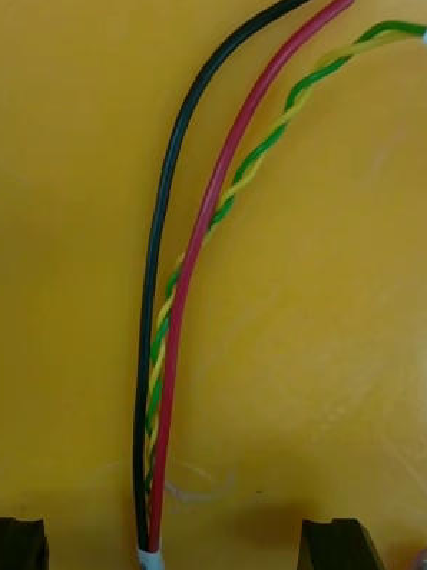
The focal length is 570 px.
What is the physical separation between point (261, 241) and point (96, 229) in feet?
0.09

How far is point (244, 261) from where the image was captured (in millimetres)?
91

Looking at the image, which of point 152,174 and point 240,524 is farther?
point 240,524

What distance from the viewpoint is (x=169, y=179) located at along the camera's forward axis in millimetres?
85

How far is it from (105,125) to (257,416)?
0.06 meters

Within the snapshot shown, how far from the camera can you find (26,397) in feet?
0.32

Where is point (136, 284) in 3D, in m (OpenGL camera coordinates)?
(-0.012, 0.000, -0.091)

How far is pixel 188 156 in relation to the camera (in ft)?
0.28

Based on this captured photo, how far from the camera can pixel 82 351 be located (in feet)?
0.31

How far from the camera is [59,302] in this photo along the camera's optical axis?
0.09 meters

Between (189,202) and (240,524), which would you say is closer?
(189,202)

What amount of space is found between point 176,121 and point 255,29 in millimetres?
17

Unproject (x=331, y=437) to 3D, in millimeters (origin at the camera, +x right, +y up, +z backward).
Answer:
(21, -27, -104)

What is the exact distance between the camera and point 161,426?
99 mm

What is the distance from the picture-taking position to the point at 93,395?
0.10 metres

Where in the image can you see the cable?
(162, 406)
